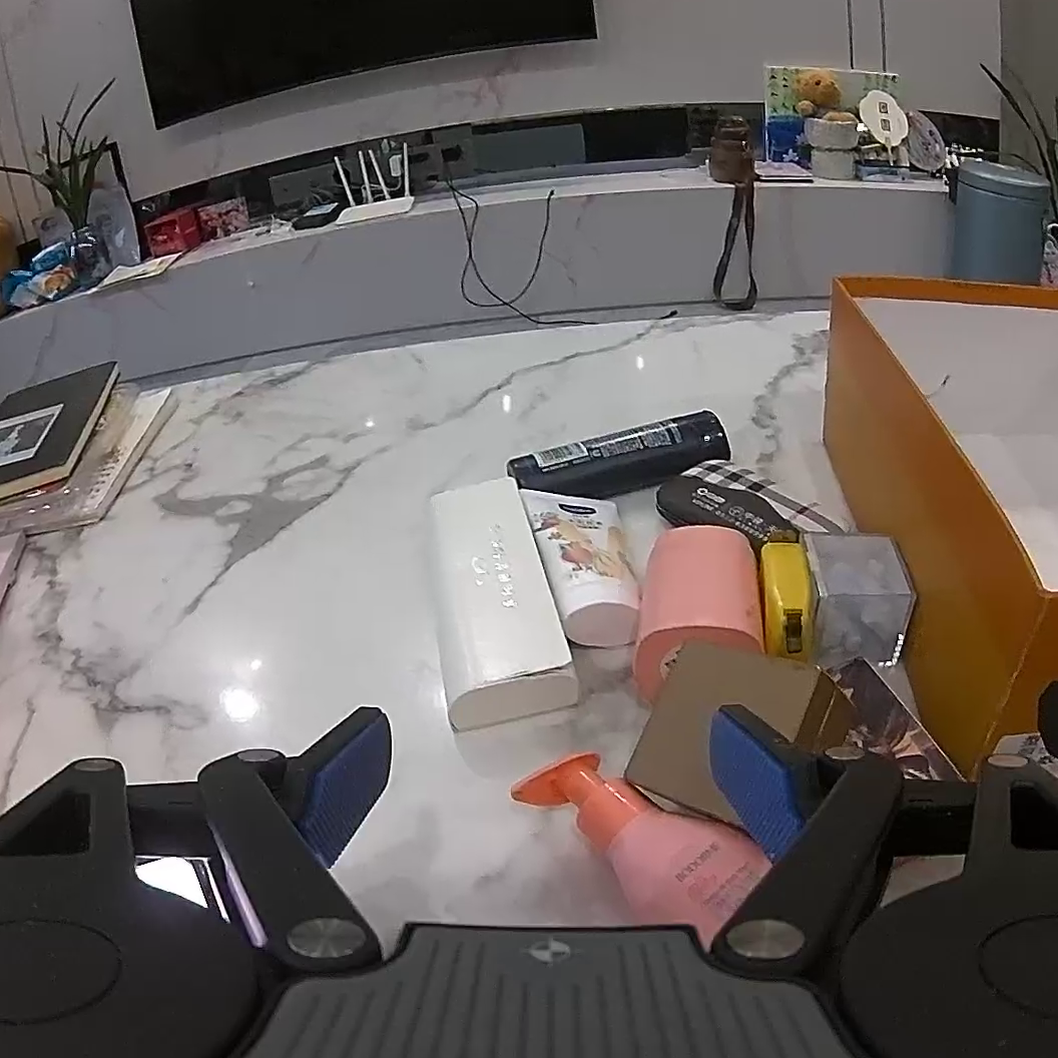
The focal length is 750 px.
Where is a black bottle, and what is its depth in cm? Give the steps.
Position in the image: (615, 453)
Endpoints: (521, 487), (727, 436)
Size in the image = √((727 − 521)² + (487 − 436)²) = 212 px
Real size ≈ 13.2 cm
Distance from the camera = focal length × real size ÷ size in the image = 750 × 13.2 ÷ 212 = 46.7 cm
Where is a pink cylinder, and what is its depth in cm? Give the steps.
Position in the image: (699, 596)
Endpoints: (639, 613), (761, 613)
Size in the image = 761 − 639 = 122 px
Real size ≈ 5.1 cm
Distance from the camera = focal length × real size ÷ size in the image = 750 × 5.1 ÷ 122 = 31.4 cm
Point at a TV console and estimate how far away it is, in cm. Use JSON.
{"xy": [444, 266], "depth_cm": 176.2}
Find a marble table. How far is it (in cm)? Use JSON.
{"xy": [243, 496], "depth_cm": 51.2}
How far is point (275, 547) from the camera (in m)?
0.459
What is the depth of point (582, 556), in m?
0.368
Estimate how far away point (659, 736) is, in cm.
25.6
